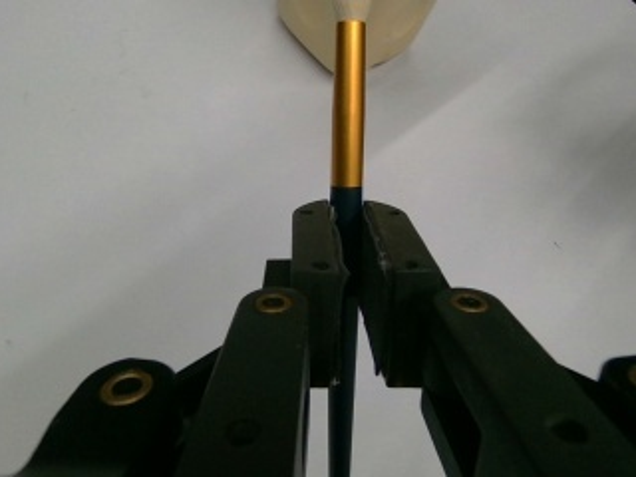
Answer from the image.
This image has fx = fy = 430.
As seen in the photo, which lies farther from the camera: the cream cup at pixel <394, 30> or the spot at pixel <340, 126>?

That would be the cream cup at pixel <394, 30>.

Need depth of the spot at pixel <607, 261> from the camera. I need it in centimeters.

Roughly 28.4 centimeters.

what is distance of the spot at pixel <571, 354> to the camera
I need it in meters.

Its depth is about 0.253 meters.

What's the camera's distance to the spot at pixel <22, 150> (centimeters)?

23.1 centimeters, roughly.

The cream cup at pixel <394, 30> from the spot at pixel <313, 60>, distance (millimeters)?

It comes to 59 millimeters.

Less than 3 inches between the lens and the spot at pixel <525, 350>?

yep

